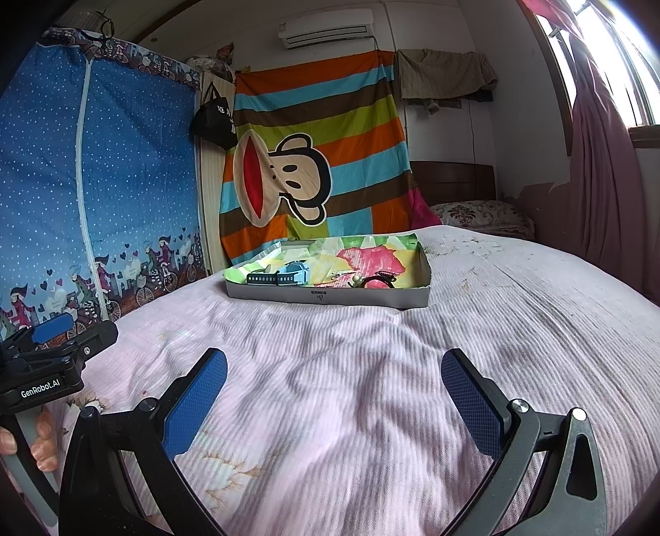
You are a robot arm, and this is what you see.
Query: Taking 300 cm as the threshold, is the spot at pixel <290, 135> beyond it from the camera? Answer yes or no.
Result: No.
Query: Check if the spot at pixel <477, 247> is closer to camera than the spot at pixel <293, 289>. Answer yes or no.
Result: No.
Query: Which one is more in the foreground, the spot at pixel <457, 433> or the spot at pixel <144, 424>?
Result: The spot at pixel <144, 424>.
